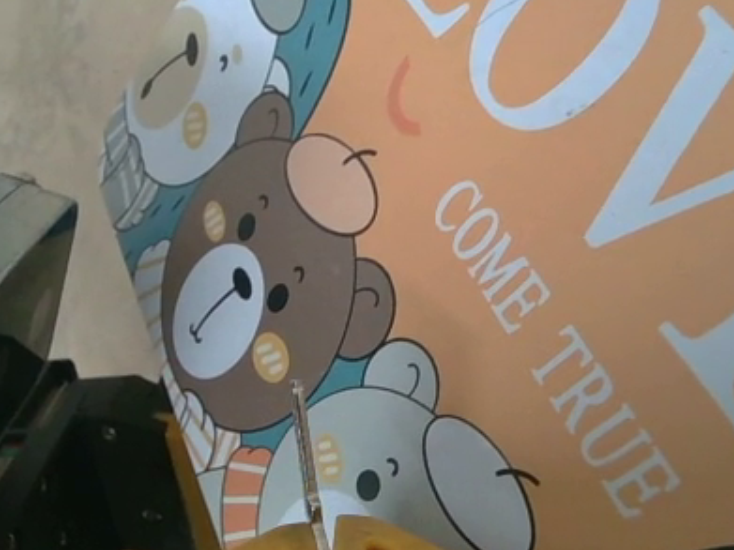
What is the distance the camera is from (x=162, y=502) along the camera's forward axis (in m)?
0.169

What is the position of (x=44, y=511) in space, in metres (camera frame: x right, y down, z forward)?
(-0.065, 0.048, 0.144)

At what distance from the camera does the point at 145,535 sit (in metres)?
0.173

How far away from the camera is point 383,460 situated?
99mm

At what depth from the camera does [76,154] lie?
13.29 inches

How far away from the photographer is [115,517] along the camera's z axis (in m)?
0.172

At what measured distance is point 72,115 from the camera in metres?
0.344

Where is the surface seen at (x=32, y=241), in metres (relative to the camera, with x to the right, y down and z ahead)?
(-0.054, -0.006, 0.117)

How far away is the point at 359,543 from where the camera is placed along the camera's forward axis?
84mm

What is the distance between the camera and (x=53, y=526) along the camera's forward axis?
0.147m

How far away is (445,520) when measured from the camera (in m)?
0.092

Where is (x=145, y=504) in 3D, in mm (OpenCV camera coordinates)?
(-52, 54, 170)
